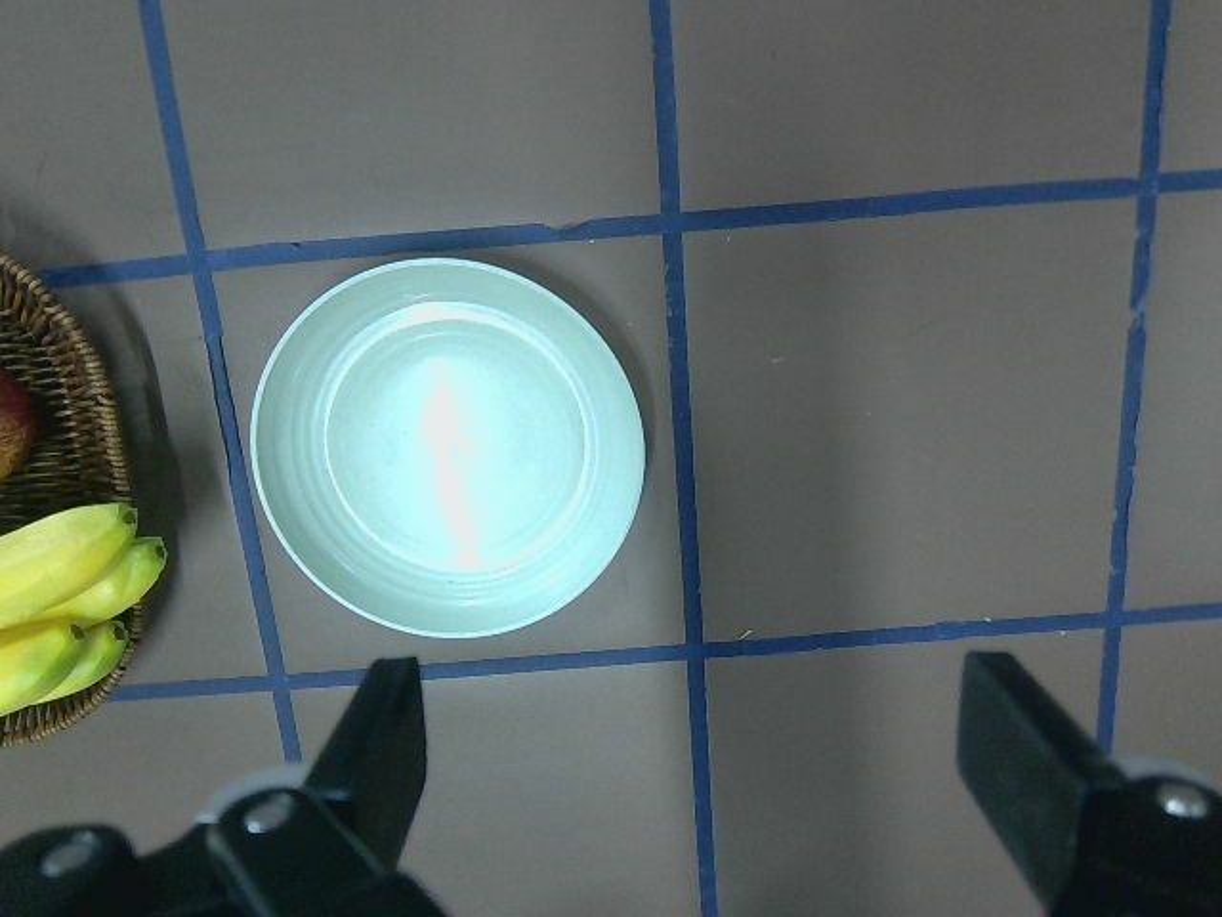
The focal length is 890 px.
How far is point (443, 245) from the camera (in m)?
0.45
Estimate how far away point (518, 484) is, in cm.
47.3
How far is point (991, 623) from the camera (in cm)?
50.7
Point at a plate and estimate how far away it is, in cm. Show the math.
Location: (447, 440)
Endpoints: (307, 309), (585, 587)
Size in the image = sqrt((585 - 307)^2 + (587 - 309)^2) = 393 px
Physical size: about 19.7 cm
Depth = focal length * physical size / size in the image = 890 * 19.7 / 393 = 44.6 cm
